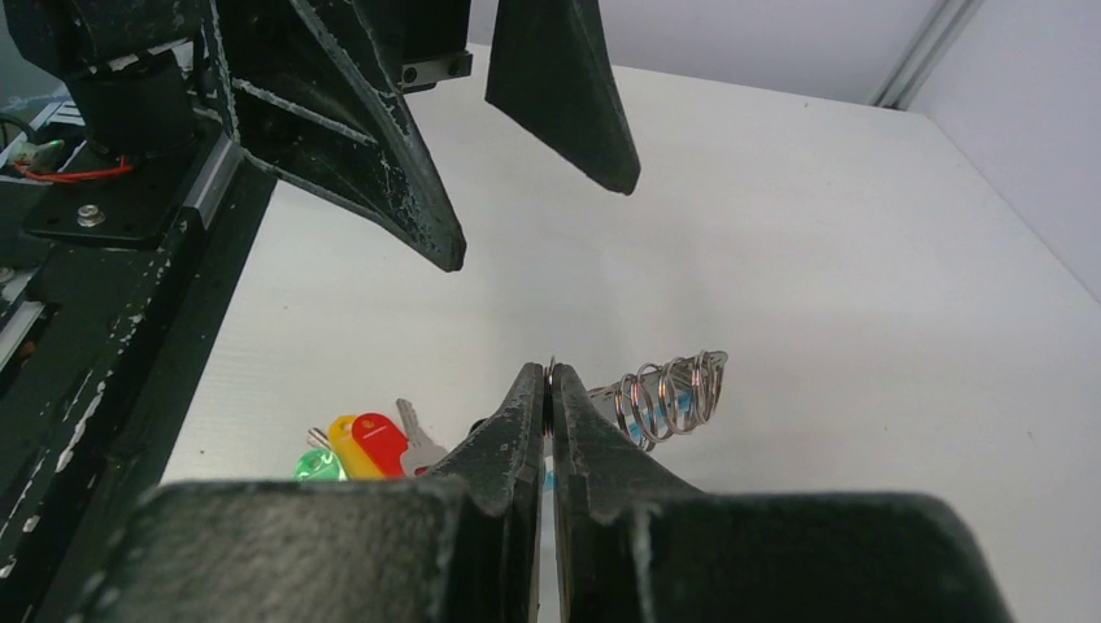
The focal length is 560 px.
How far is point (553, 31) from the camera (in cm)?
18.7
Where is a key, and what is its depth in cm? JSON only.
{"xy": [422, 451], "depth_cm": 28.5}
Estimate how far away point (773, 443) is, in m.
0.334
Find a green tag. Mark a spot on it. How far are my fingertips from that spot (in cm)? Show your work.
Where the fingertips would meet: at (548, 376), depth ≈ 14.9 cm
Green tag: at (318, 464), depth ≈ 27.3 cm
Forward = object depth - fingertip depth = 27.3 - 14.9 = 12.4 cm
Right of the fingertips ≈ -11.4 cm
Down from the fingertips ≈ 5.8 cm
Distance = √(forward² + right² + down²) = √(12.4² + (-11.4)² + 5.8²) = 17.8 cm
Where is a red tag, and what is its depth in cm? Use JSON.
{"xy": [383, 444], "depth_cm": 27.9}
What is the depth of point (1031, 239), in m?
0.538
